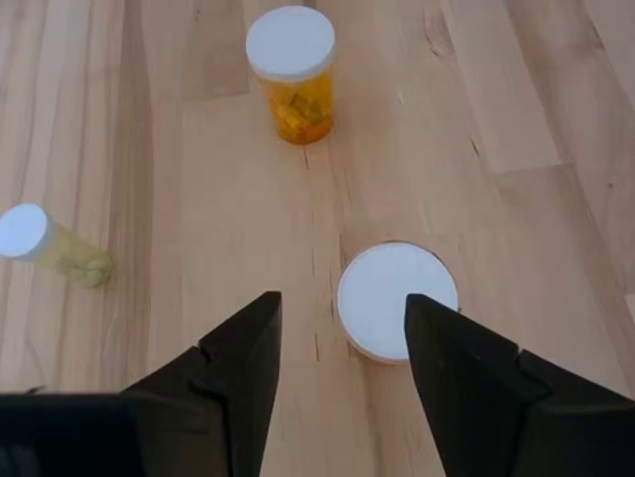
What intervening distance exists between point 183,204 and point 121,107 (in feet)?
0.303

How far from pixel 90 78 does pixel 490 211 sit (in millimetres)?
285

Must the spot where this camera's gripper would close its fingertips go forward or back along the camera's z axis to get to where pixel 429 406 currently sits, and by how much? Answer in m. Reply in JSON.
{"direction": "back", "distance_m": 0.018}

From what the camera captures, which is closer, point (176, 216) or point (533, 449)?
point (533, 449)

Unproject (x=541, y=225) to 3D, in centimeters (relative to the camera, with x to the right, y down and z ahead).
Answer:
(12.4, -0.7, 23.7)

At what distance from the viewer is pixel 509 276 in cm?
22.8

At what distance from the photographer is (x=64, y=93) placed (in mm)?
301

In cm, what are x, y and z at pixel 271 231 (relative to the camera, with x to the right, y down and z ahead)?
(-2.6, -0.4, 24.9)

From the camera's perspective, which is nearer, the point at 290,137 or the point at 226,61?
the point at 290,137

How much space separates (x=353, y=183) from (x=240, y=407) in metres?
0.201

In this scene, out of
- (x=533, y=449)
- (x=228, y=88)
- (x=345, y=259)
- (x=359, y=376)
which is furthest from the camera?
(x=228, y=88)

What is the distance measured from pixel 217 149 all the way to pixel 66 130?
109 mm

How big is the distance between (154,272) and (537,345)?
21.0 cm

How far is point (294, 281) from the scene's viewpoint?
9.32 inches

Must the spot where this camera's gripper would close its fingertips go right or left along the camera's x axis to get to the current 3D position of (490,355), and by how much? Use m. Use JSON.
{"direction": "right", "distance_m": 0.020}

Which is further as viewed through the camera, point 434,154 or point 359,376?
point 434,154

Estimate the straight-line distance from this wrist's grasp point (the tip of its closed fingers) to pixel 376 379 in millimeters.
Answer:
119

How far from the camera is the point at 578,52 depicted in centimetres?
27.7

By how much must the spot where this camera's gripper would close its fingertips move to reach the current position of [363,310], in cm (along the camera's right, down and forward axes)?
(0.8, 0.7, 5.2)

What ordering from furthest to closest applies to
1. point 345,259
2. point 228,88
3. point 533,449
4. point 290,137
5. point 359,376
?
point 228,88 > point 290,137 > point 345,259 > point 359,376 > point 533,449

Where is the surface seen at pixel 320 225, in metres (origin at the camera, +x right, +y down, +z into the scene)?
(0.002, -0.007, 0.248)

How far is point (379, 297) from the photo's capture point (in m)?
0.162

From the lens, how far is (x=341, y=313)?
0.533 ft

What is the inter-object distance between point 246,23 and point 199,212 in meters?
0.151

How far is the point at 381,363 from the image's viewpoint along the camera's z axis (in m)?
0.217

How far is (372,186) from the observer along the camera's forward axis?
25.4 cm

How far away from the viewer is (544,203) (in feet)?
0.792
